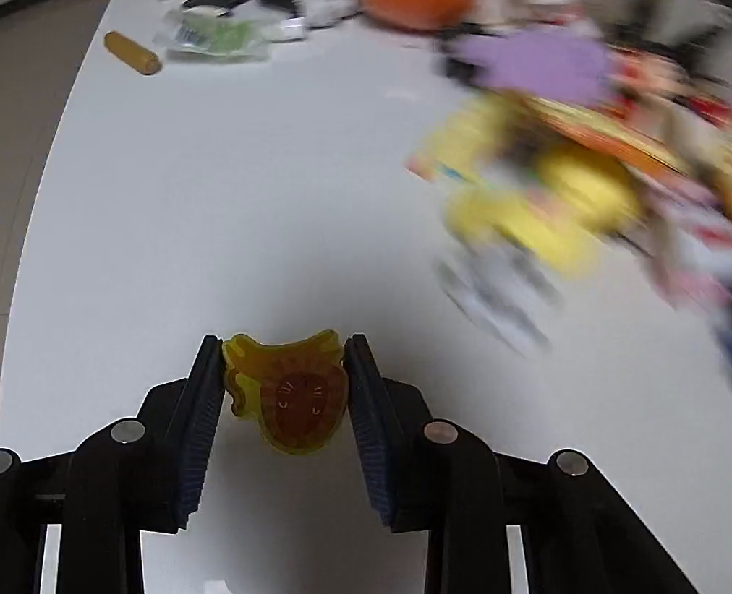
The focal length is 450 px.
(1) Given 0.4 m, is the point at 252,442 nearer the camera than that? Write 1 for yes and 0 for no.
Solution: 1
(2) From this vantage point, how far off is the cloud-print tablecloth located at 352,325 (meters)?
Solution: I can't answer that: there isn't a cloud-print tablecloth in the photo.
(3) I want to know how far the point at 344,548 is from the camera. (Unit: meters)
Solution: 0.156 m
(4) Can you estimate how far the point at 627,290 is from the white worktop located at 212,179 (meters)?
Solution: 0.246 m
